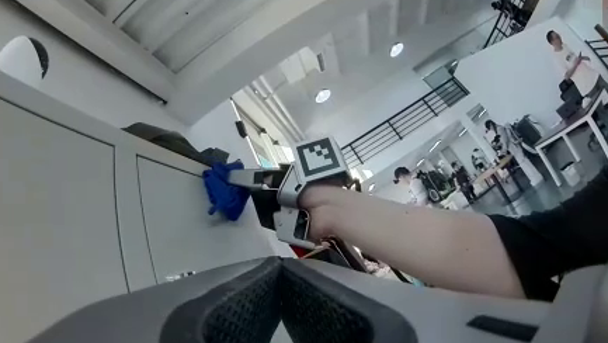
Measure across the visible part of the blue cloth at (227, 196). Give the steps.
Actual size: about 10.1 cm
Endpoints: (222, 162), (232, 220)
Apparent size = sqrt((232 - 222)^2 + (220 - 162)^2) = 59 px
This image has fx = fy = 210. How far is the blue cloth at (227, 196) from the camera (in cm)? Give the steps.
Distance from the camera = focal length * actual size / apparent size = 210 * 10.1 / 59 = 35.9 cm
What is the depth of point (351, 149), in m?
6.45
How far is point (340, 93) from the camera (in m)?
6.34
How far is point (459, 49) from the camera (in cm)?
547.4
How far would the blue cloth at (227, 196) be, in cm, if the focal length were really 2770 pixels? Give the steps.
Distance from the camera = focal length * actual size / apparent size = 2770 * 10.1 / 59 = 474.2 cm
